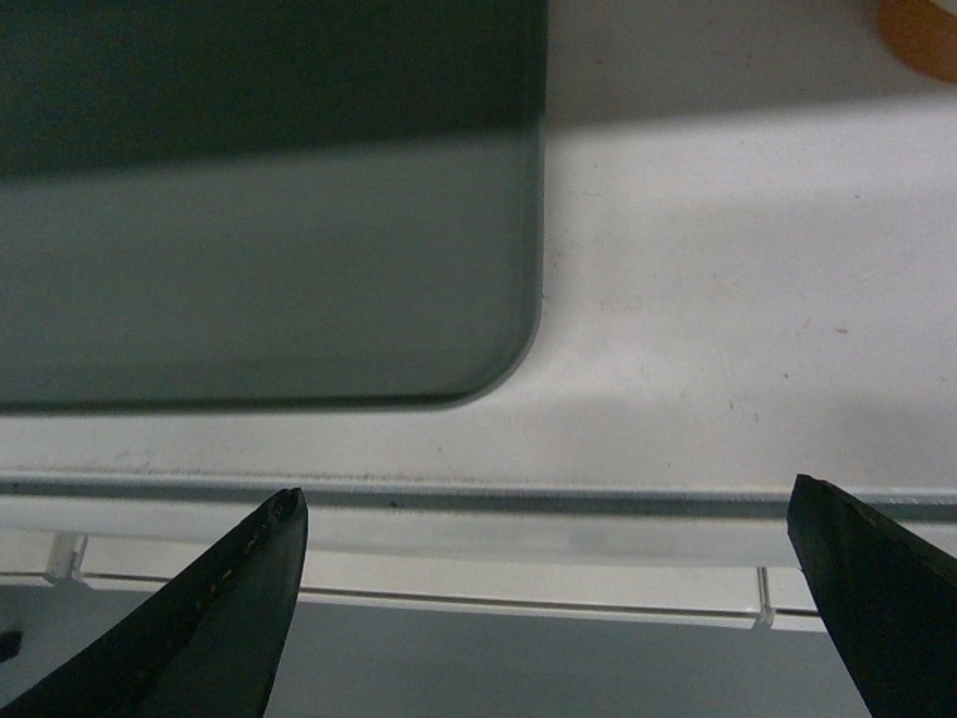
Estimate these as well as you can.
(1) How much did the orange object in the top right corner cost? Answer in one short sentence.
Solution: I can't tell its price from the photo.
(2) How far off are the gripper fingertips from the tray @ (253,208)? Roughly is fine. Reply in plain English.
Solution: I'd put it at 183 mm.
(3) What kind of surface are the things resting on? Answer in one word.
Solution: Shelf
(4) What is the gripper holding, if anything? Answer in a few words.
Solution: Nothing, it's empty
